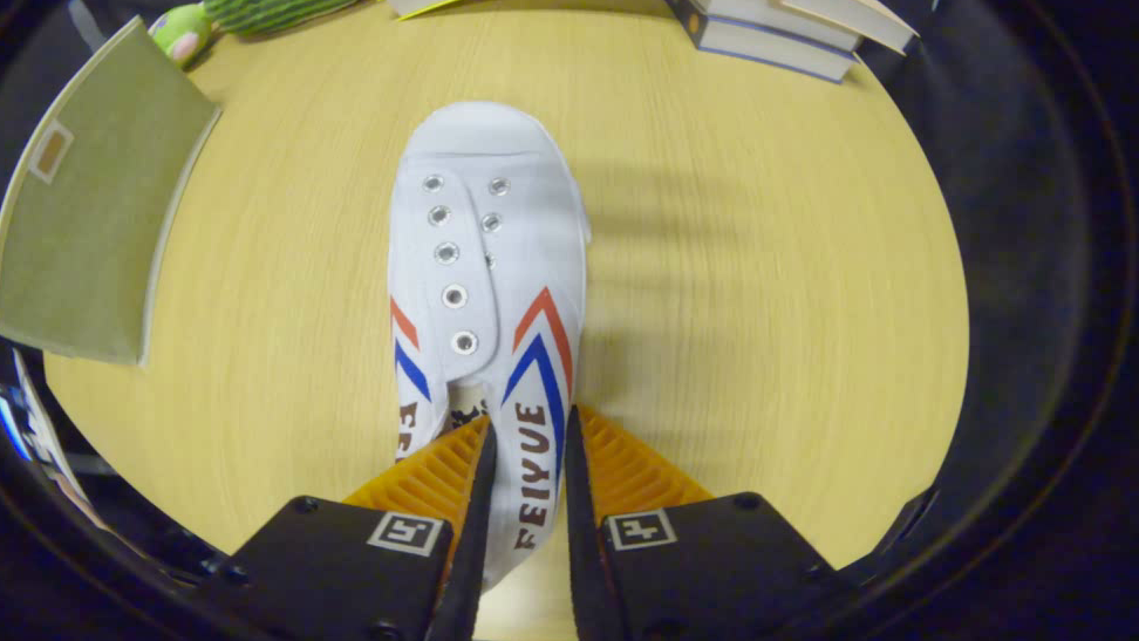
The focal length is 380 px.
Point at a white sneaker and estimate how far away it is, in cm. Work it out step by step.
Pixel: (488, 204)
Endpoints: (394, 337), (576, 353)
Size in pixels = sqrt((576 - 394)**2 + (353 - 337)**2) = 183 px
Real size ~ 7.2 cm
Depth = focal length * real size / size in pixels = 380 * 7.2 / 183 = 15.0 cm
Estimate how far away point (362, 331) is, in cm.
17.0
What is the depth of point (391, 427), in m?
0.154
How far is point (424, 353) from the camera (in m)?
0.140
